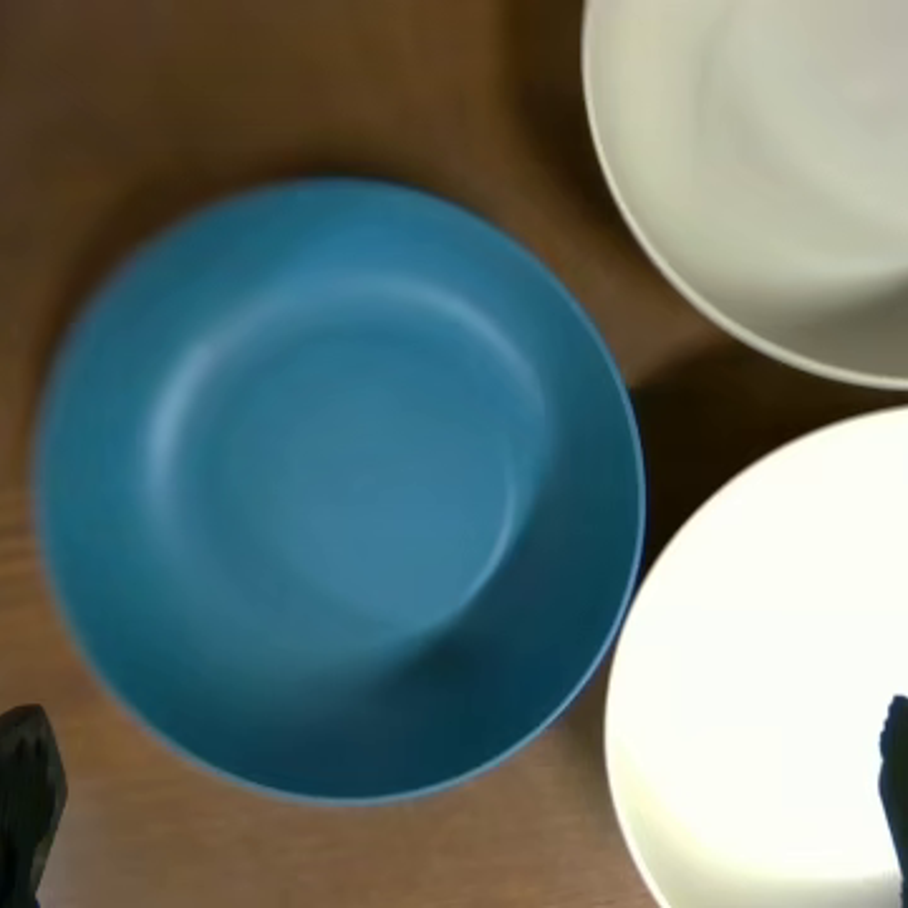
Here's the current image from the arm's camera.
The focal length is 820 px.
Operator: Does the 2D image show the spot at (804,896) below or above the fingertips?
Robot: below
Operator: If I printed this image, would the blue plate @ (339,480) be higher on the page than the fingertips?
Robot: yes
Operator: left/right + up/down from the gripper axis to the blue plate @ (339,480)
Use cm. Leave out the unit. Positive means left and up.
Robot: +4.4, -6.8
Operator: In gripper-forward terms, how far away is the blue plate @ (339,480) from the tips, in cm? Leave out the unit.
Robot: 20.8
